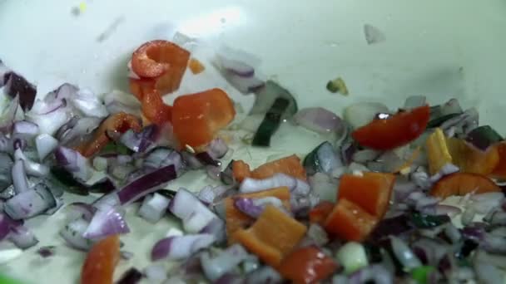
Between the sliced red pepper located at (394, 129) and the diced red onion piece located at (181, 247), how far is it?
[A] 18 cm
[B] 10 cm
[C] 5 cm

B

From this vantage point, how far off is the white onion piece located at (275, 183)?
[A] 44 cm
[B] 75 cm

A

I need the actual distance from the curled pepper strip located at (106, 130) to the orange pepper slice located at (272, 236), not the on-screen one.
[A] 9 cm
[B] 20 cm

A

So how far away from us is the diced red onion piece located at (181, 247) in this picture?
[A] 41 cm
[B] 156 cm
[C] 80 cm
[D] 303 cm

A

